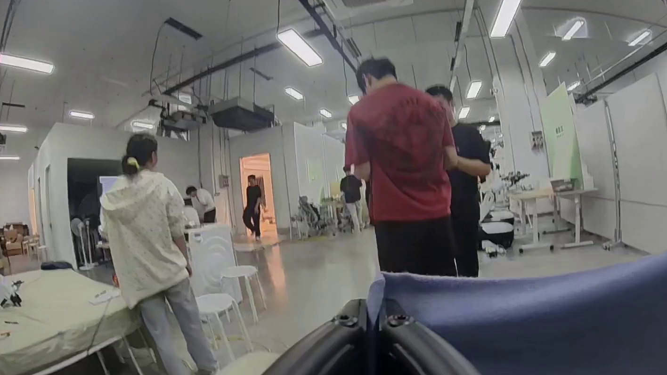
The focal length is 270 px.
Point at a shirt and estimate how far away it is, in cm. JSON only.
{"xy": [399, 130], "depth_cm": 102.8}
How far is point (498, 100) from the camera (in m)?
5.675
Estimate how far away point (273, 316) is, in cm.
216.8
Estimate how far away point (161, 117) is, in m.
5.372
